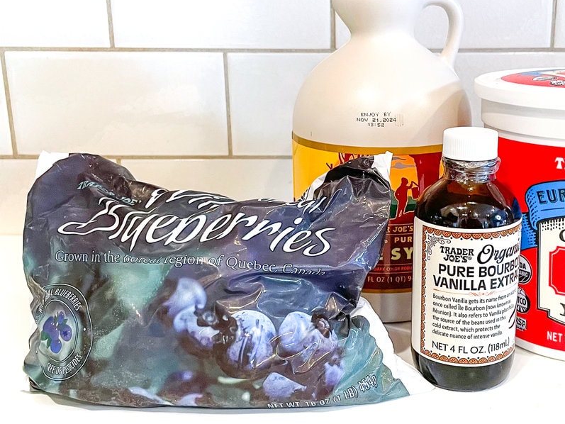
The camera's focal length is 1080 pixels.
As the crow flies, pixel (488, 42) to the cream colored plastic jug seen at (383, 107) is 15.2 cm.
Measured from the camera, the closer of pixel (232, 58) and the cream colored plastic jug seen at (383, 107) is the cream colored plastic jug seen at (383, 107).
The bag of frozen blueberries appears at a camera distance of 49.2 cm.
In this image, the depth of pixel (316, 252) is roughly 50.1 cm.
